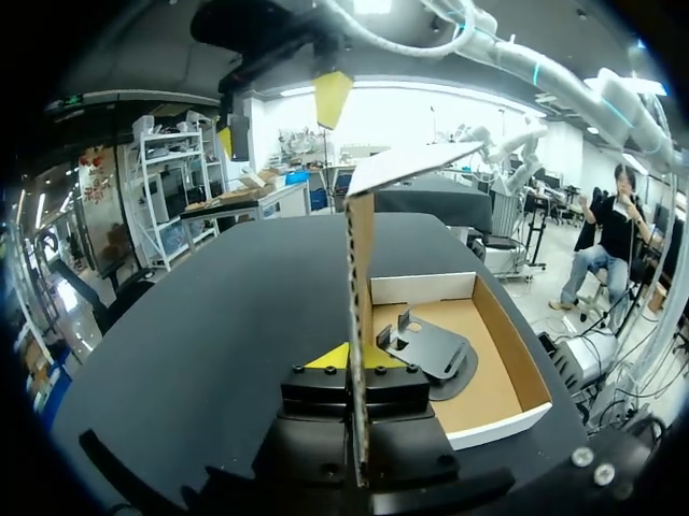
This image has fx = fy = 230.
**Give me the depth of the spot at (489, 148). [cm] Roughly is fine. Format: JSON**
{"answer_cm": 107}

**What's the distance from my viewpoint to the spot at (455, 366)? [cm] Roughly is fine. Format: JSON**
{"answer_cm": 18}

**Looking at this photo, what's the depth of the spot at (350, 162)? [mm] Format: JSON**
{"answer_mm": 4177}

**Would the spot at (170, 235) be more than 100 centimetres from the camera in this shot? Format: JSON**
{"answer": true}

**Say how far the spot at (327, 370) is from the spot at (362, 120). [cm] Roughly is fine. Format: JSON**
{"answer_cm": 478}

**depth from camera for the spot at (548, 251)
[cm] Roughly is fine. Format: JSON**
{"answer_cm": 205}

